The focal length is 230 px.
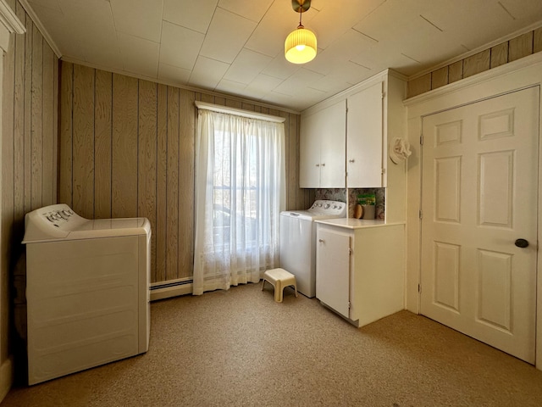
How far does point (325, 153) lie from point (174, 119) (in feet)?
6.46

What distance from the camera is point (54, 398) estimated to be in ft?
4.58

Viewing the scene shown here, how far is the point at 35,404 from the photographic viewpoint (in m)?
1.35

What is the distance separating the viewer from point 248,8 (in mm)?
1554

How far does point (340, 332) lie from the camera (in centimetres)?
209

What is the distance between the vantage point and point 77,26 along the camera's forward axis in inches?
69.5

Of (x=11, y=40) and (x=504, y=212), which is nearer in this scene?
(x=11, y=40)

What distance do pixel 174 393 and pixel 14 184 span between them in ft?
5.63

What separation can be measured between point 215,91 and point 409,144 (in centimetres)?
238

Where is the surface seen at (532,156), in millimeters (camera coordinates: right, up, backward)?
(1947, 350, -1689)

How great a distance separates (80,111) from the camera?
2.27 metres

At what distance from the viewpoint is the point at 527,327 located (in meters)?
1.71

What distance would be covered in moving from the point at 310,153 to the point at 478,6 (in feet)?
6.97

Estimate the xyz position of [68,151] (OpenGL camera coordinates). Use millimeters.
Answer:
(-1998, 513, -2232)

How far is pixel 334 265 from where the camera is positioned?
7.75 feet

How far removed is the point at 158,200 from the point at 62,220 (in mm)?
965

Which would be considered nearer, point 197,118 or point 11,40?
point 11,40

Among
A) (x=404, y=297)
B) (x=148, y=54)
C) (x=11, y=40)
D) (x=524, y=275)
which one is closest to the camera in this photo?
(x=11, y=40)

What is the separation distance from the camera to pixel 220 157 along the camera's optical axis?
9.60 ft

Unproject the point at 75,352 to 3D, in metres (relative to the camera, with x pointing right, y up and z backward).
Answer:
(-1.36, -1.04, -1.58)

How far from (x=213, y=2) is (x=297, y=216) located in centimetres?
222

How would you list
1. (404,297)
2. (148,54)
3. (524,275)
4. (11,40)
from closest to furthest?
(11,40), (524,275), (148,54), (404,297)

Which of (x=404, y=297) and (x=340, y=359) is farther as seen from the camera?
(x=404, y=297)
